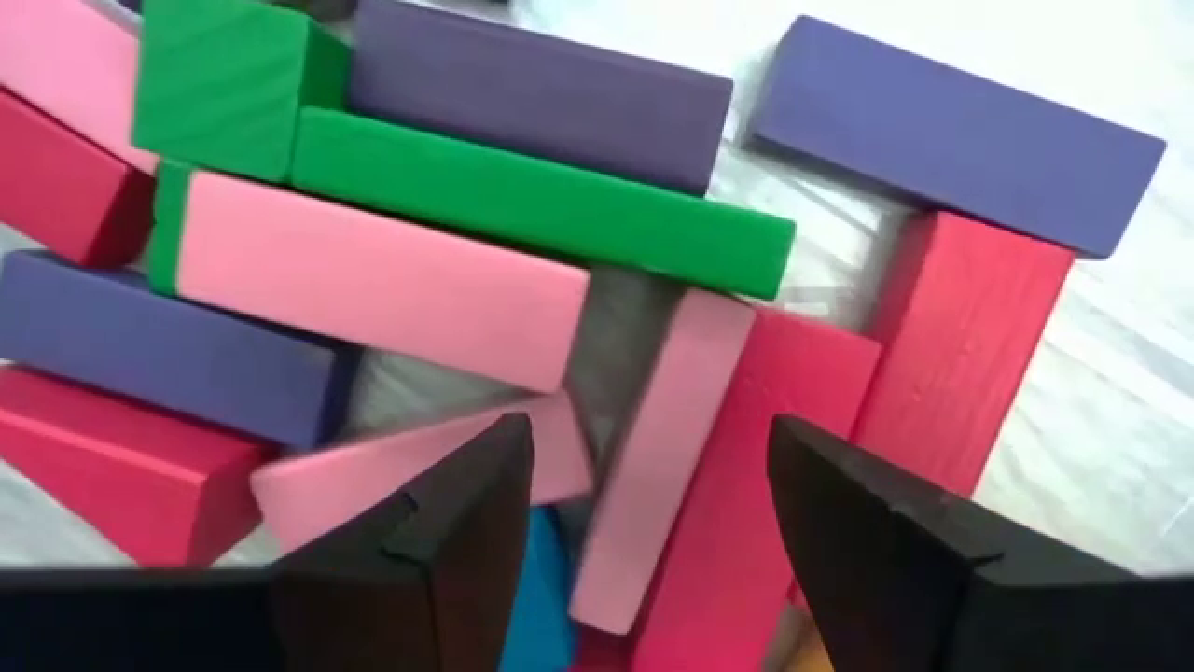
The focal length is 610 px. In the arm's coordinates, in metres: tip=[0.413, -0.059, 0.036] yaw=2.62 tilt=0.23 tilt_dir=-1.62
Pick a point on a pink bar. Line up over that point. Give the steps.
Pink bar: at (657, 448)
Spot straight below the gripper: (654, 420)
Offset right in the picture ≈ 0.000 m
Offset up in the picture ≈ -0.006 m
Picture right, in the arm's axes = (cos(yaw), sin(yaw)) = (cos(2.62), sin(2.62)) = (-0.867, 0.498)
Picture up, in the arm's axes = (-sin(yaw), cos(yaw)) = (-0.498, -0.867)
Move = offset right × picture right + offset up × picture up = 0.000 × (-0.867, 0.498) + (-0.006) × (-0.498, -0.867) = (0.003, 0.005) m
Target = tip + move = (0.413, -0.059) + (0.003, 0.005) = (0.416, -0.054) m
Length of the move = √(0.003² + 0.005²) = 0.006 m
Lined up already (within 0.02 m)? 0.006 < 0.02, so yes
